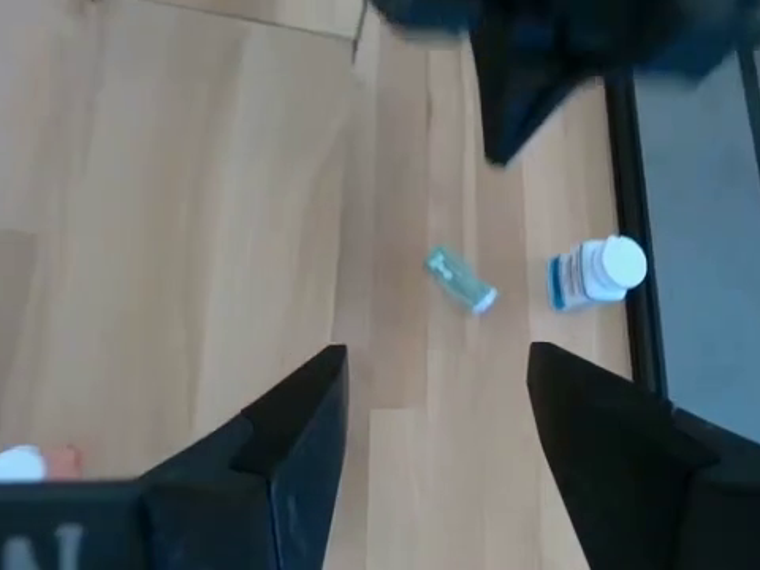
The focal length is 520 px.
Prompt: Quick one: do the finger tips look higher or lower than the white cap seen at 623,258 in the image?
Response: The finger tips are lower in the image.

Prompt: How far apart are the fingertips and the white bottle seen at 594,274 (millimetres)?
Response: The white bottle seen at 594,274 is 326 millimetres away.

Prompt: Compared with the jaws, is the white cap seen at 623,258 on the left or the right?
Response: The white cap seen at 623,258? right.

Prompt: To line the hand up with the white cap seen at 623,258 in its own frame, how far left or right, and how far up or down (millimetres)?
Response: The sideways and vertical offset from the gripper's axis to the white cap seen at 623,258 is 164 millimetres to the right and 66 millimetres down.

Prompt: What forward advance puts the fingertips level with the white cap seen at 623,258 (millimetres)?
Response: About 277 millimetres.

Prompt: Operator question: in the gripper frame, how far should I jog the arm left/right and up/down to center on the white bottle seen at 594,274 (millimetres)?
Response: Shift 146 millimetres to the right and 80 millimetres down.

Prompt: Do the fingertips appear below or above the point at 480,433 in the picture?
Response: The fingertips appear above the point at 480,433 in the picture.

